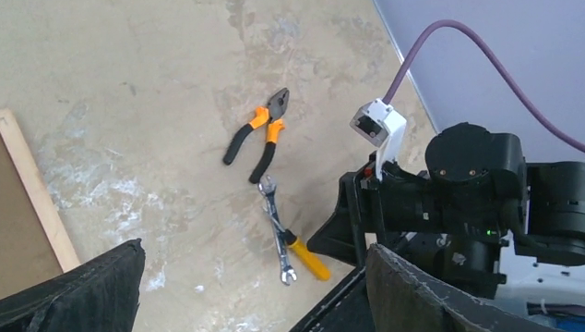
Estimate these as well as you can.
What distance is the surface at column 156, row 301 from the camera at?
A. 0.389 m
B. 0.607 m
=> A
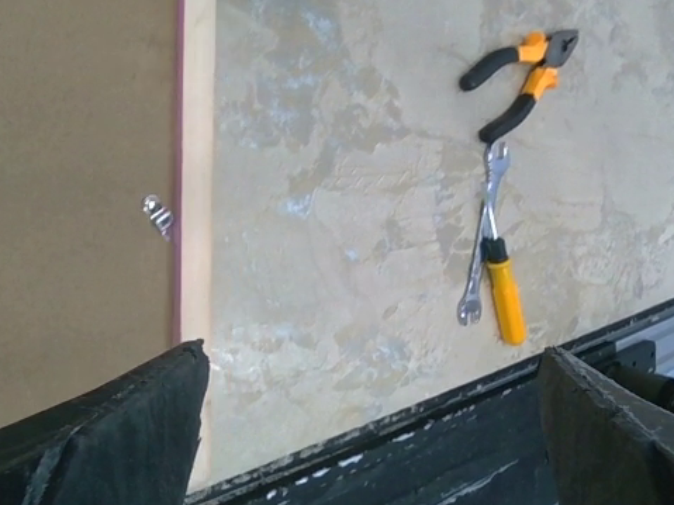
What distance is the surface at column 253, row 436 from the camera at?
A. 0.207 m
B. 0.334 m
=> B
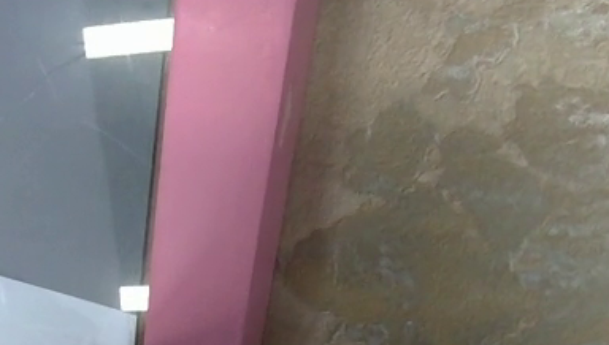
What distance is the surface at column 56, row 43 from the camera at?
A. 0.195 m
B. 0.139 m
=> B
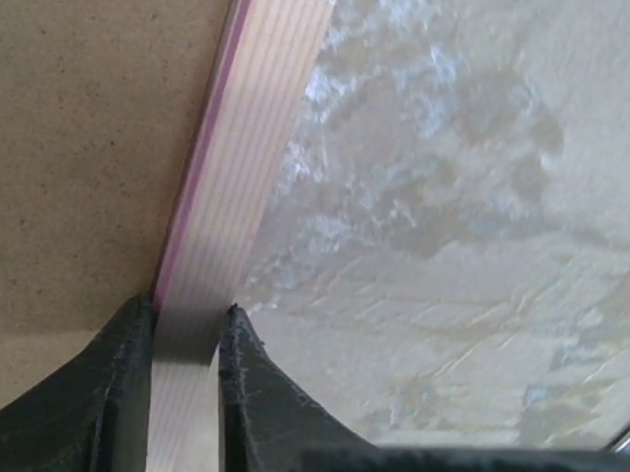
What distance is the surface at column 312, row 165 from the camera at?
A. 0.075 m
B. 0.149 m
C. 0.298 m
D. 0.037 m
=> B
